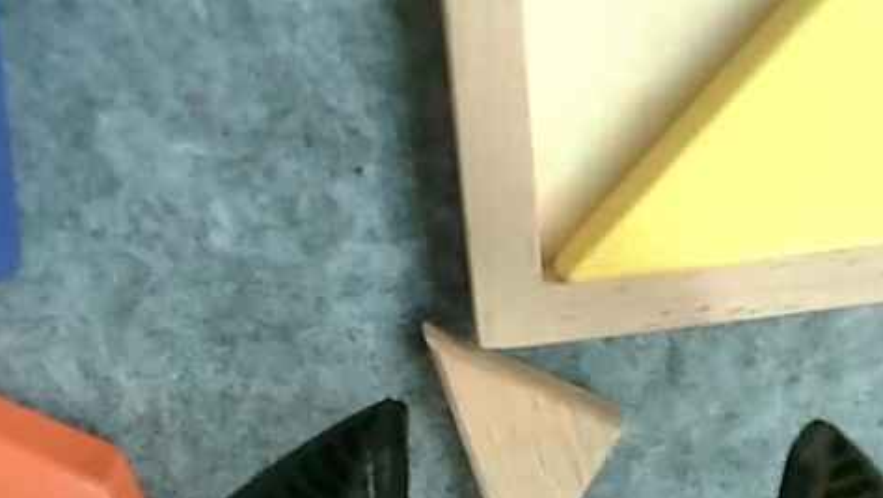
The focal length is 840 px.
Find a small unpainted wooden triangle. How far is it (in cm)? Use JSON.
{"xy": [526, 444], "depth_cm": 12.7}
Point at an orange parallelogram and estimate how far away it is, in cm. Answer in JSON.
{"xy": [13, 472], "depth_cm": 11.7}
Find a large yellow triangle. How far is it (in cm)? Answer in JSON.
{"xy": [816, 99], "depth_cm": 11.1}
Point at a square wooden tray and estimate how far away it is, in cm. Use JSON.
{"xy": [470, 62], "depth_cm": 10.5}
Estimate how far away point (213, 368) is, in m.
0.126
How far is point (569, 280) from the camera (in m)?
0.118
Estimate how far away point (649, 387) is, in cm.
13.5
